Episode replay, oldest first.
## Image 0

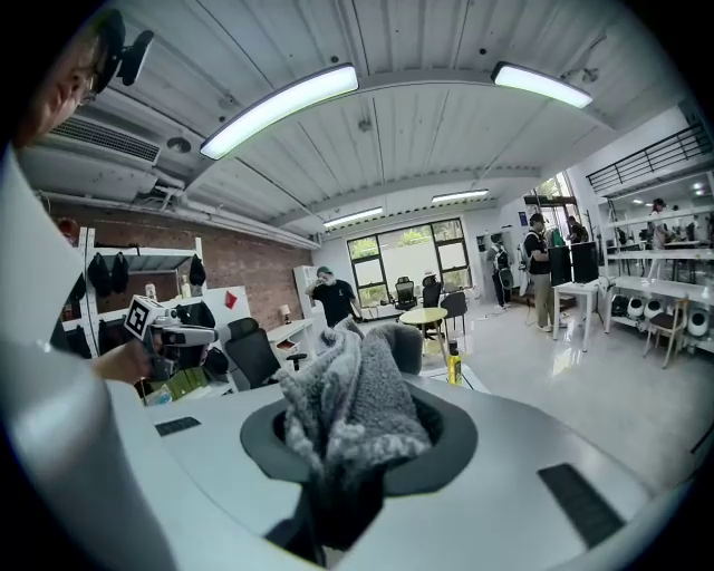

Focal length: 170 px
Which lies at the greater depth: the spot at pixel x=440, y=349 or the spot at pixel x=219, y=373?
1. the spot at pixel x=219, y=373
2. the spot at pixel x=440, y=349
2
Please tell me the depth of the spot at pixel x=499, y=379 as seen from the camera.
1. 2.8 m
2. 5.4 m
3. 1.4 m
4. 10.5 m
3
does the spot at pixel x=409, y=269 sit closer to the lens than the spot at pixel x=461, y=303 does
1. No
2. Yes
1
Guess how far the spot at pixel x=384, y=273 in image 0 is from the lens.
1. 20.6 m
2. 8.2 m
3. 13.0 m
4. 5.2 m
4
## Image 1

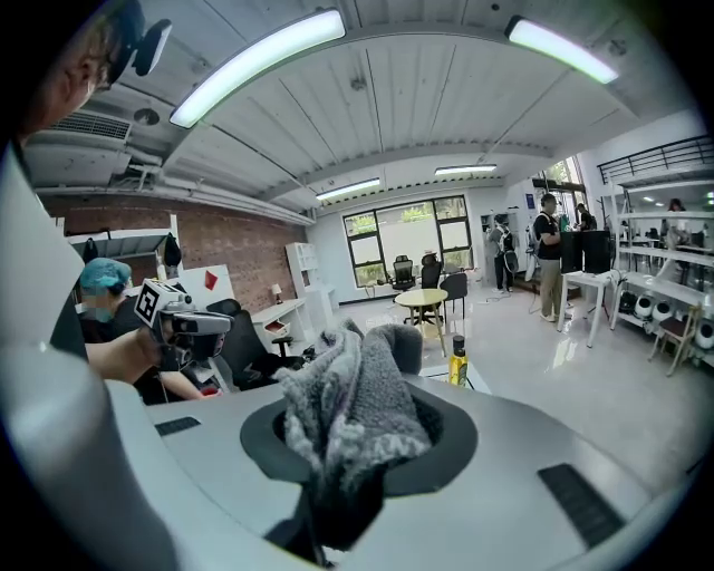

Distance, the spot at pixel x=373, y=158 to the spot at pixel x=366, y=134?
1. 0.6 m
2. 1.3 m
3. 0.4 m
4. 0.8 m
1
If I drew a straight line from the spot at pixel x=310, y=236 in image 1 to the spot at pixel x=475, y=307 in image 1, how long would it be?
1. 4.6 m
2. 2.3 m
1
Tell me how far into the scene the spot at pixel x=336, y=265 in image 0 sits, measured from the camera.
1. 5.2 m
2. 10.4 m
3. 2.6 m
1
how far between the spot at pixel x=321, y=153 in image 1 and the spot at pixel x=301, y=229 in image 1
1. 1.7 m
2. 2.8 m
2
